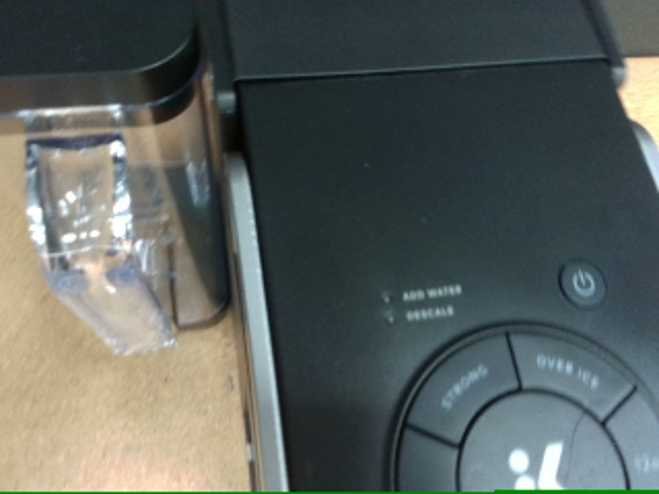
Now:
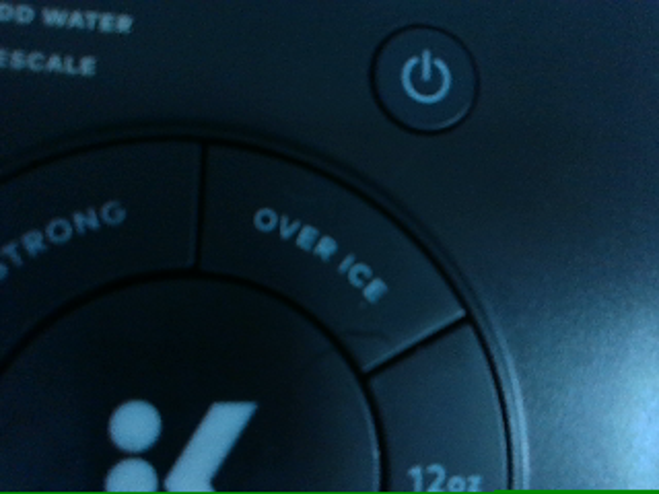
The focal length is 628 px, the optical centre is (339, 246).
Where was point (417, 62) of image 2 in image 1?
[577, 276]
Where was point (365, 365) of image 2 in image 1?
[601, 418]
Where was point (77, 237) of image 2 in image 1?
[472, 384]
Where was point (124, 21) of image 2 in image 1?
[458, 287]
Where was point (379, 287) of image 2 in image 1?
[596, 381]
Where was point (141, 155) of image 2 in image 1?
[484, 343]
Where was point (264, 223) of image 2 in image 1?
[541, 361]
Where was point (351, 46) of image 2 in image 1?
[548, 276]
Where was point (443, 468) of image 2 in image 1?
[647, 457]
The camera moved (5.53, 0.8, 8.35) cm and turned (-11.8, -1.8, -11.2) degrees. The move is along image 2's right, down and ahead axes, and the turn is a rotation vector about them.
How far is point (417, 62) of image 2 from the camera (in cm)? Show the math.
Match in image 1: (577, 276)
Lens distortion: small
Corrected for the turn = (577, 276) rotated by (11.8, 1.8, 11.2) degrees = (603, 195)
Disparity in x = 603 − 417 = 186 px
Pixels from centre = 603 − 339 = 264 px
Depth = (focal length × move right − pixels from centre × move ahead) ÷ disparity = (628 × 5.53 − 264 × 8.35) ÷ 186 = (3472.84 − 2204.4) ÷ 186 = 1268.44 ÷ 186 = 6.8 cm
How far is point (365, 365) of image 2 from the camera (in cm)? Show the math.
Match in image 1: (601, 418)
Lens distortion: small
Corrected for the turn = (601, 418) rotated by (11.8, 1.8, 11.2) degrees = (588, 334)
Disparity in x = 588 − 365 = 223 px
Pixels from centre = 588 − 339 = 249 px
Depth = (focal length × move right − pixels from centre × move ahead) ÷ disparity = (628 × 5.53 − 249 × 8.35) ÷ 223 = (3472.84 − 2079.15) ÷ 223 = 1393.69 ÷ 223 = 6.2 cm
